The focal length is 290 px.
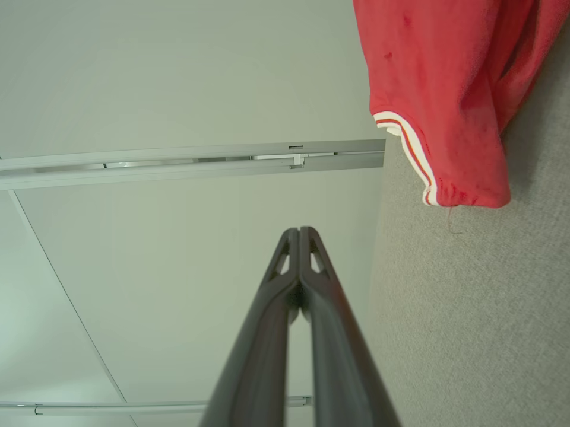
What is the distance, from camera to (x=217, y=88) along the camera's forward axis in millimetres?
499

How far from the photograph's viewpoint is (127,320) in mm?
720

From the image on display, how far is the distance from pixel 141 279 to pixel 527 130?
2.343ft

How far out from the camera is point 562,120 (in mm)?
118

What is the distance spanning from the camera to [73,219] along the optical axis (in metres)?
0.60

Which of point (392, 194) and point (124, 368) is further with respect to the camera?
point (124, 368)

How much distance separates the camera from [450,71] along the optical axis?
0.440 ft

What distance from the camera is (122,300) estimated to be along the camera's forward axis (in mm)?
693

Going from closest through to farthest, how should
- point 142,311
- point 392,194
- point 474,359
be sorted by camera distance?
point 474,359, point 392,194, point 142,311

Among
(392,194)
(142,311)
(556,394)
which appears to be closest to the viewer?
(556,394)

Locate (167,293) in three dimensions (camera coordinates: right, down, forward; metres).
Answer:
(-0.271, 0.187, 0.682)

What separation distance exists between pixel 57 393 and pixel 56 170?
71.9 centimetres

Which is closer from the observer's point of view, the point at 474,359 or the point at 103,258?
the point at 474,359

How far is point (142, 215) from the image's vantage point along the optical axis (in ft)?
1.96

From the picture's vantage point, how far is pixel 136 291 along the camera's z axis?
0.68m

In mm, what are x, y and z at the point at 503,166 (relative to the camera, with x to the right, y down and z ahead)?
(111, -24, 143)

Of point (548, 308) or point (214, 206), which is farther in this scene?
point (214, 206)

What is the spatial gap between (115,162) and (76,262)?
0.893ft

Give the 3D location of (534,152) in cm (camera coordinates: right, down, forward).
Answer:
(11.8, -2.9, 13.2)

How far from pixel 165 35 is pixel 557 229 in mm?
550

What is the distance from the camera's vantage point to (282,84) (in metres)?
0.50

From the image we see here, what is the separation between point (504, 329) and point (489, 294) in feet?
0.07

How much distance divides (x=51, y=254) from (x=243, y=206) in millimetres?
447
